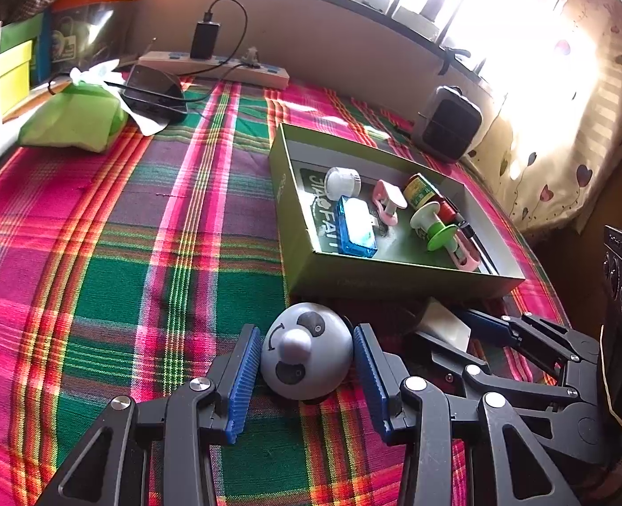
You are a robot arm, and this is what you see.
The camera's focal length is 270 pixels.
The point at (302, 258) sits 13.0 cm from the camera.
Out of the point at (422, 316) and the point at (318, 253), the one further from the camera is the point at (422, 316).
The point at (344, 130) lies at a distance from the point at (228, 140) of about 18.7 cm.
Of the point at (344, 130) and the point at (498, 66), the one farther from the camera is the point at (498, 66).
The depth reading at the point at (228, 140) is 22.5 cm.
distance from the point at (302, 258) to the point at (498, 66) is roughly 79.0 cm
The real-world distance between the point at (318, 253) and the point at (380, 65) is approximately 57.5 cm.
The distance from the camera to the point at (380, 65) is 48.8 cm.
